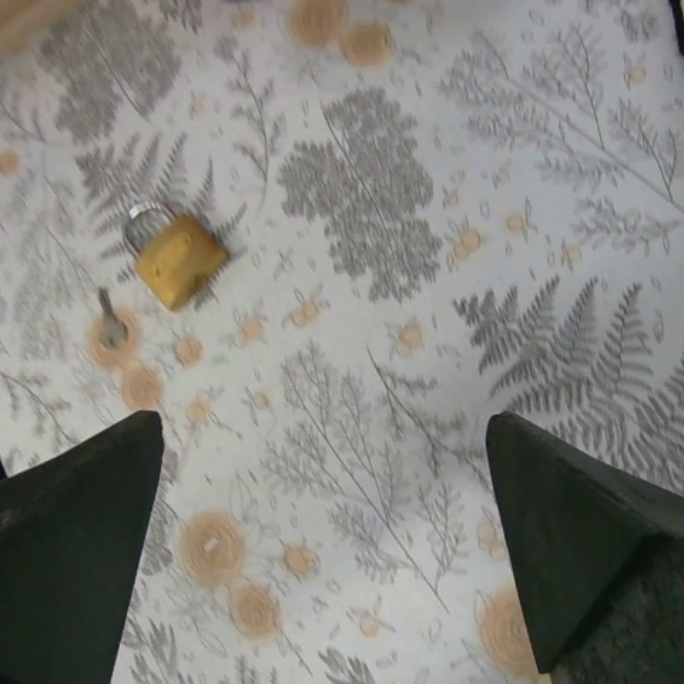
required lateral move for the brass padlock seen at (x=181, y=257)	left
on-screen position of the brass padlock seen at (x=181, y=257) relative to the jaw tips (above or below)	above
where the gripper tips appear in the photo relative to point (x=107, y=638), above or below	above
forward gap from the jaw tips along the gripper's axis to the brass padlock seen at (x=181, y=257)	7.6 inches
